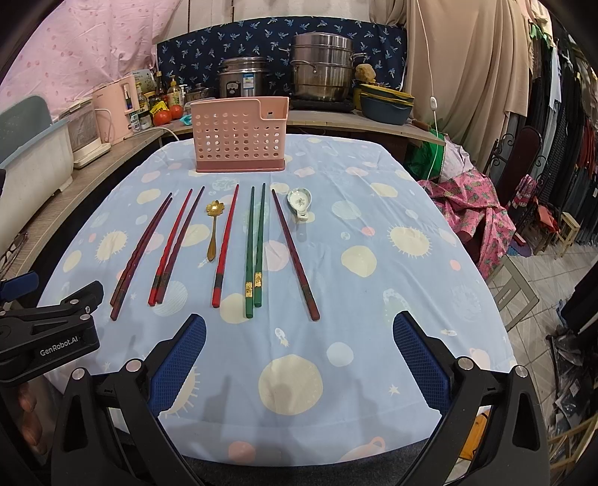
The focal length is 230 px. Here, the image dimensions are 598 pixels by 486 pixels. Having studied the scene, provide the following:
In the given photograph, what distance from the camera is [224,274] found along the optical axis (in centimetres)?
25.0

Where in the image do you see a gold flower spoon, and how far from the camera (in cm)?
[212, 228], 30.6 cm

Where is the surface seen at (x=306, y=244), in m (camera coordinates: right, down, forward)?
(0.007, -0.009, 0.291)

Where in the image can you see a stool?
(512, 283)

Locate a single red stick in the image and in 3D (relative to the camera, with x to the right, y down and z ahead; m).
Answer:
(225, 245), at (-0.094, -0.007, 0.277)

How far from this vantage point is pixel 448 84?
0.84 metres

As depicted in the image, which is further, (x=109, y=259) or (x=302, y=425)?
(x=109, y=259)

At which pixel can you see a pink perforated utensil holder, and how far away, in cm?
[240, 135], 38.2 cm

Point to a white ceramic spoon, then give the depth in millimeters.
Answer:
(299,203), 352 millimeters

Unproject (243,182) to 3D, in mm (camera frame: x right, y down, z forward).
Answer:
(-102, -122, 395)

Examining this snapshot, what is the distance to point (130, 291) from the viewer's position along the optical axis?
8.68 inches

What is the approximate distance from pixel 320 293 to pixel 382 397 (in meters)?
0.12

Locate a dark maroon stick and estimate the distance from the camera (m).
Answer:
[295, 254], 0.273 m

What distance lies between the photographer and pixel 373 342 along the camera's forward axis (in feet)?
0.65

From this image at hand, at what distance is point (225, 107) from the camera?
0.34m

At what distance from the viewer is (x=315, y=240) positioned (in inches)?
11.65

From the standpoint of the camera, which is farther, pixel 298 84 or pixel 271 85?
pixel 271 85

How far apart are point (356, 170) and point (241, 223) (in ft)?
0.92

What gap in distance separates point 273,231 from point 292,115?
66.8 centimetres

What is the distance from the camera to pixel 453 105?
3.065 ft

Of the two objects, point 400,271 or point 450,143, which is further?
point 450,143

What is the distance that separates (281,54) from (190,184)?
3.576ft

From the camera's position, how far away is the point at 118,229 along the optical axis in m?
0.29
